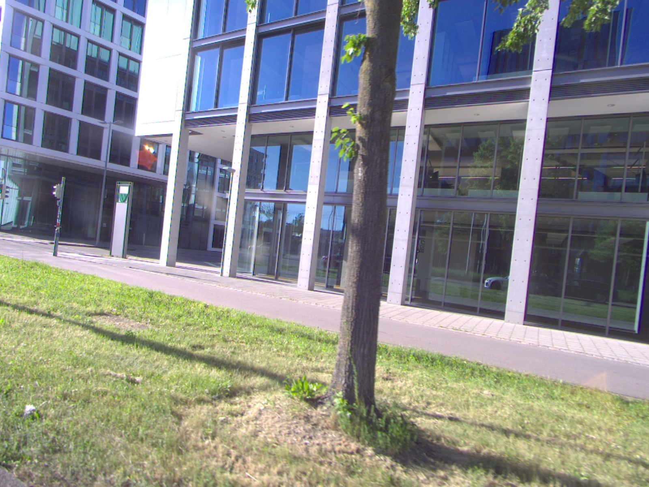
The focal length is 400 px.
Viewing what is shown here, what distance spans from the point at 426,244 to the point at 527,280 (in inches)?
213

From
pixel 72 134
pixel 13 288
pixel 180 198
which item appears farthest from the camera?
pixel 72 134

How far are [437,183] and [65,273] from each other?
1434 centimetres

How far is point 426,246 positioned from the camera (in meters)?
17.3

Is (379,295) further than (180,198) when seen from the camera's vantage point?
No

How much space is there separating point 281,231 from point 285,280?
2322 mm

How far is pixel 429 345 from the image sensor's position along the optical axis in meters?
8.21

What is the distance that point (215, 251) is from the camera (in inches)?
1965

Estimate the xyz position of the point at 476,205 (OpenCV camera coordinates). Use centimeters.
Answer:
(548, -131, 1484)

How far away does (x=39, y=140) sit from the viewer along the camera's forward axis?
31735 mm

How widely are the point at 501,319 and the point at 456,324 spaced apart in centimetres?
422

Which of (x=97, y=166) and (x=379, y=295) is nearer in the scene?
(x=379, y=295)

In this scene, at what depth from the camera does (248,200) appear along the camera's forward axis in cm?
1992

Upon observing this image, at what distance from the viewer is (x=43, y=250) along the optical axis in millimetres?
20516

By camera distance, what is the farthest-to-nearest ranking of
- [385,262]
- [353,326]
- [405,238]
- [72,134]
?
1. [72,134]
2. [405,238]
3. [353,326]
4. [385,262]

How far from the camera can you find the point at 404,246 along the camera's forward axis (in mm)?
14067

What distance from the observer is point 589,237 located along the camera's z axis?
1334 cm

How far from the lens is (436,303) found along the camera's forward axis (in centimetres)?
1694

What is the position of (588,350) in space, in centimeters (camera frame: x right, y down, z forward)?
(602, 236, 942)

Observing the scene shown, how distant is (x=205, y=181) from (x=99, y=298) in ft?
141

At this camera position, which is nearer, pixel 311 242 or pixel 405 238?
pixel 405 238

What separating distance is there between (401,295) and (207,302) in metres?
6.73

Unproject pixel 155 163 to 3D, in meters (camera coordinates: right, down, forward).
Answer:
(-16.84, -7.67, 39.32)
